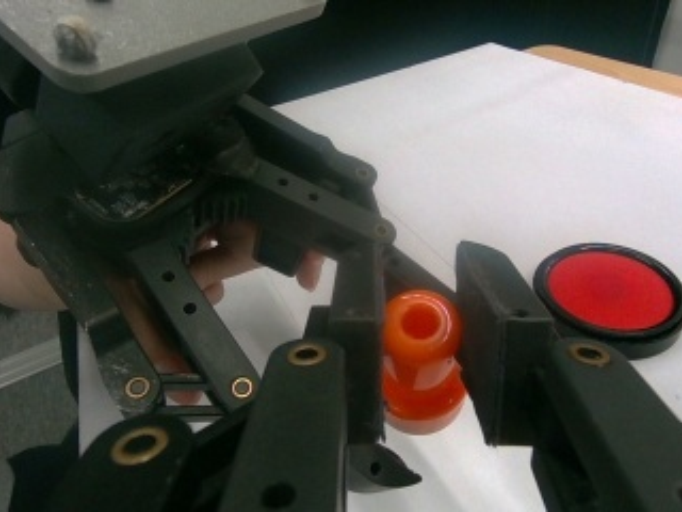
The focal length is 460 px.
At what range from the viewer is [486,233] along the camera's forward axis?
0.924 feet

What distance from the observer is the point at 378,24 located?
714mm

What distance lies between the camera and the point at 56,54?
7.6 cm

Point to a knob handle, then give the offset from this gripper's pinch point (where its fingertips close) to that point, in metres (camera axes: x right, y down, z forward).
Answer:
(420,359), offset (-0.002, 0.014, -0.020)

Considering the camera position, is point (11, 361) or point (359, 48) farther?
point (11, 361)

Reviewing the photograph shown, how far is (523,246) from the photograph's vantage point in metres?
0.267

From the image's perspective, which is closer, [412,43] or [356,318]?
[356,318]

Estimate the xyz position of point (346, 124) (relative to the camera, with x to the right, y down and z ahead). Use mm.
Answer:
(6, -124, 438)

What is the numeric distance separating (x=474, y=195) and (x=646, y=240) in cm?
11.0

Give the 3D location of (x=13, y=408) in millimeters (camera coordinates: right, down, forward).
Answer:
(-739, 347, 1110)

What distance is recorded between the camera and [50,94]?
0.105 metres

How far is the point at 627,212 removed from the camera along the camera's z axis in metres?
0.275

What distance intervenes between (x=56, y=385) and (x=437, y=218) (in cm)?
116.3

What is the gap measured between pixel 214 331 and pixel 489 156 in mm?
295

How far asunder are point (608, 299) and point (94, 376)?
254mm

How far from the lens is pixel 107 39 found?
8.0 centimetres

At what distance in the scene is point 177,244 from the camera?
0.128 metres

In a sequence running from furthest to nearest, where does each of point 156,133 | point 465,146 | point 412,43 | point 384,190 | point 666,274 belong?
point 412,43
point 465,146
point 384,190
point 666,274
point 156,133
